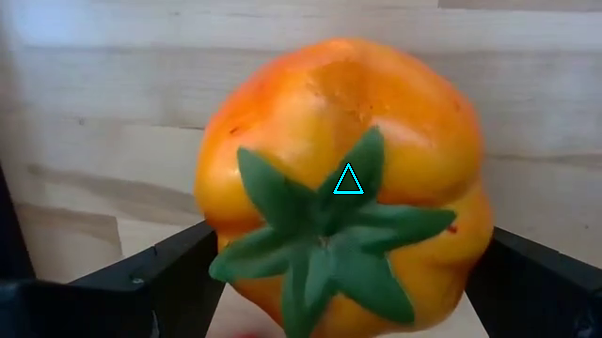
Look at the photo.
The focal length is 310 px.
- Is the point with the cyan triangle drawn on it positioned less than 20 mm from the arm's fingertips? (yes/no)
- No.
